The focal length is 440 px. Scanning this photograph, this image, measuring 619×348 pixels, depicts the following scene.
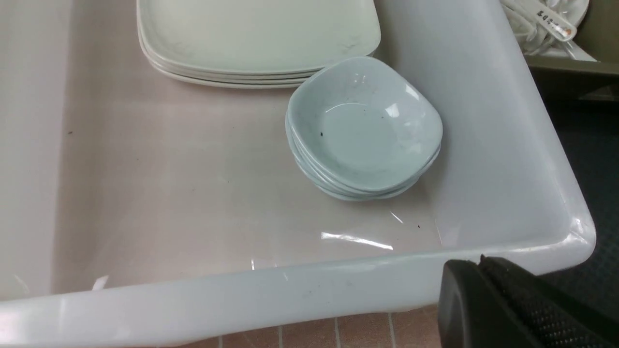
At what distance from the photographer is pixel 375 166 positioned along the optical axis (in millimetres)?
395

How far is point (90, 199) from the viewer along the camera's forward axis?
378mm

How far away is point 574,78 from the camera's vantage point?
1.481 ft

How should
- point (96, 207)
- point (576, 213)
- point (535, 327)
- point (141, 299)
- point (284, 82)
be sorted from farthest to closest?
1. point (284, 82)
2. point (96, 207)
3. point (576, 213)
4. point (141, 299)
5. point (535, 327)

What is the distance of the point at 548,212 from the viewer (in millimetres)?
301

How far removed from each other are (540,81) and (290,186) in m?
0.29

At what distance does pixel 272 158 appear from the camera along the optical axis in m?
0.42

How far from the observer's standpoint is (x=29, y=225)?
12.79 inches

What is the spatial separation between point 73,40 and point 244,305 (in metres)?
0.36

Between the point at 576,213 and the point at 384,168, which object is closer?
the point at 576,213

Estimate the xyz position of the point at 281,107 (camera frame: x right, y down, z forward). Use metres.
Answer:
(-0.030, -0.074, 0.446)

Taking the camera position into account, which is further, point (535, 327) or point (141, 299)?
point (141, 299)

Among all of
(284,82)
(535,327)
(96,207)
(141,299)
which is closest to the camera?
(535,327)

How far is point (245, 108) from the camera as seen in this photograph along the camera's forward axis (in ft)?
1.44

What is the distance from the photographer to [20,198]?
1.029 feet

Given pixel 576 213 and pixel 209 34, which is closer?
pixel 576 213

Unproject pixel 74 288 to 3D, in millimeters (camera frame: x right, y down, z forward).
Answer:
(-187, 86, 347)

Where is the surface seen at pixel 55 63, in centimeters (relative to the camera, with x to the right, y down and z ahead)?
(-23.4, -10.7, 40.2)

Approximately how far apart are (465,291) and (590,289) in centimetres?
40.3

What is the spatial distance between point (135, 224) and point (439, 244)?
0.28 metres

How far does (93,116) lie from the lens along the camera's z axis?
41.0 cm

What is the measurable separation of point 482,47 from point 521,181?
0.11 meters

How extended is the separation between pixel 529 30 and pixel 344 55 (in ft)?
0.69
